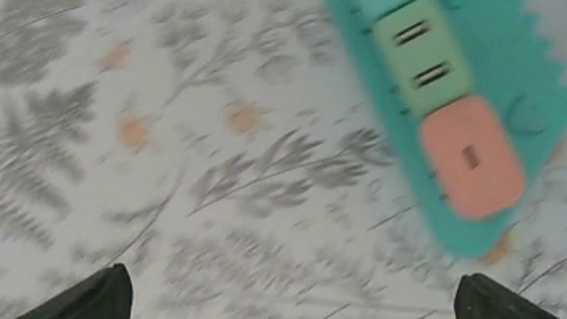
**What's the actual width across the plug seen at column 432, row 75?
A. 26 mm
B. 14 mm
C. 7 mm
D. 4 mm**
A.

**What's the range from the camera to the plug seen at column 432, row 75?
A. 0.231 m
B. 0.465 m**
A.

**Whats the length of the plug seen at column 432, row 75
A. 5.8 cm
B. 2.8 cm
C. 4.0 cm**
C.

